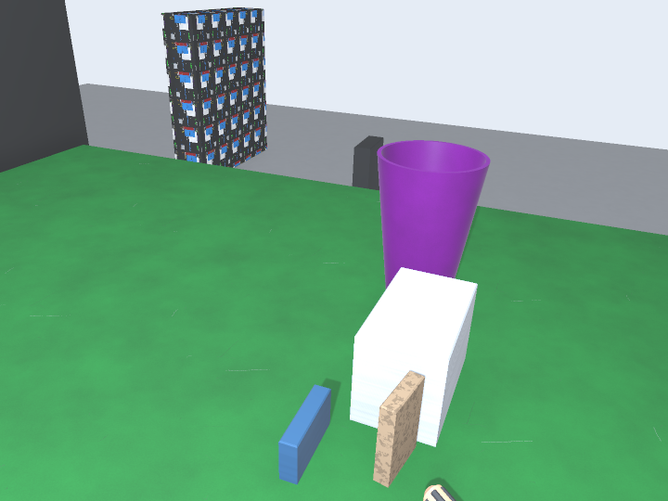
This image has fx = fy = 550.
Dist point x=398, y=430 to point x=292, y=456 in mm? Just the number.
60

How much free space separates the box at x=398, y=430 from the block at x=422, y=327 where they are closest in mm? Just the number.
3

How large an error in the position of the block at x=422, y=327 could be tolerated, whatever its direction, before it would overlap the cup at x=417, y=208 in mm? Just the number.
28

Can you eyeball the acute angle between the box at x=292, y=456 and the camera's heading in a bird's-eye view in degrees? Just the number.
20

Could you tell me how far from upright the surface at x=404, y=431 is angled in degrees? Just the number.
0

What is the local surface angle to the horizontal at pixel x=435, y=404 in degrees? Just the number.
90

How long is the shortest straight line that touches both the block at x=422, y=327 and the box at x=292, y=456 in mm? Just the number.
13

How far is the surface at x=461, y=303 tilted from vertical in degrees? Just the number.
90

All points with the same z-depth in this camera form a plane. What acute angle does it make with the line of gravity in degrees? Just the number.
26

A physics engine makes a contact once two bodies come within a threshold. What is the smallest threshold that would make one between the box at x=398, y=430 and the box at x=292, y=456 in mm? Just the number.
39

